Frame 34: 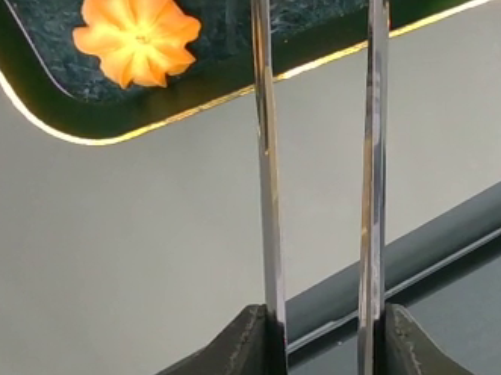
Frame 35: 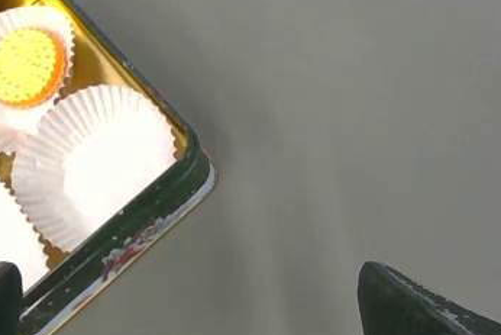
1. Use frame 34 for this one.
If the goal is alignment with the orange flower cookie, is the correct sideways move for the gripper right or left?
left
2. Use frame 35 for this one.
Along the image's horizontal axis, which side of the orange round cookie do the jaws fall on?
right
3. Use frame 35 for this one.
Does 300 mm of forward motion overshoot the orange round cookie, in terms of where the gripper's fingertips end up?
yes
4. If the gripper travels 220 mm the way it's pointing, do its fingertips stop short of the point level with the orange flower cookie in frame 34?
no
